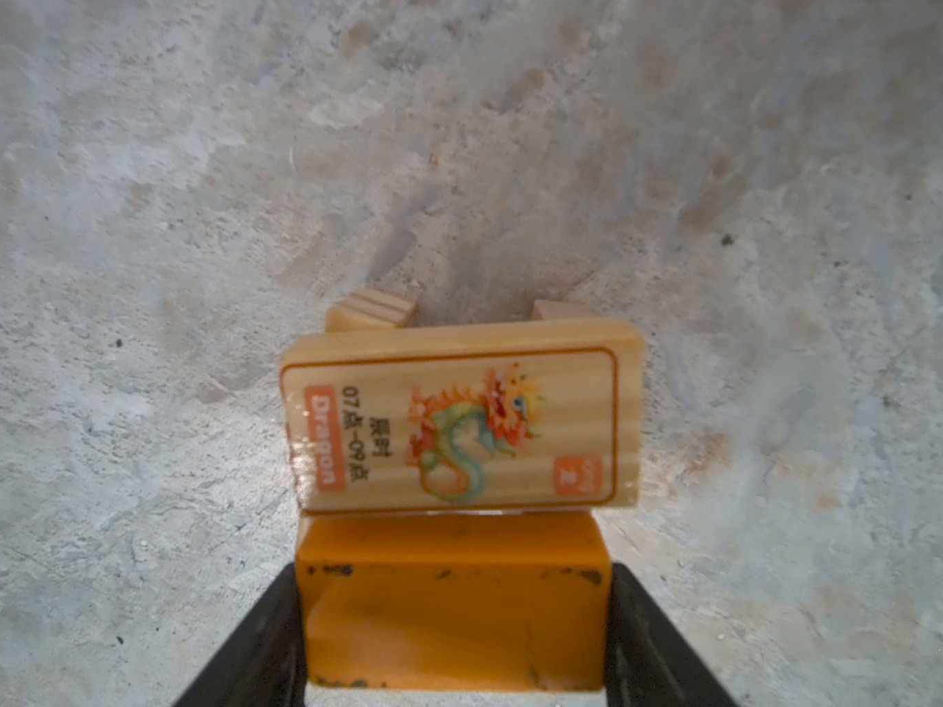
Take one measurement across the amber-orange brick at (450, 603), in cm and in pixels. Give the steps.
Actual size ≈ 5.4 cm
Edge pixels: (302, 605), (607, 601)
Size in pixels = sqrt((607 - 302)^2 + (605 - 601)^2) = 305 px
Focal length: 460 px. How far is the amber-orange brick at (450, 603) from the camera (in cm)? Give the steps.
Depth = focal length * actual size / size in pixels = 460 * 5.4 / 305 = 8.1 cm
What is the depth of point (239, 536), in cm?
13.6
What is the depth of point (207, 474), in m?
0.132
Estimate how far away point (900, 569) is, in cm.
12.8
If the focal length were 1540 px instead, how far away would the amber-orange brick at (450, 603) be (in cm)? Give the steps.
Depth = focal length * actual size / size in pixels = 1540 * 5.4 / 305 = 27.3 cm
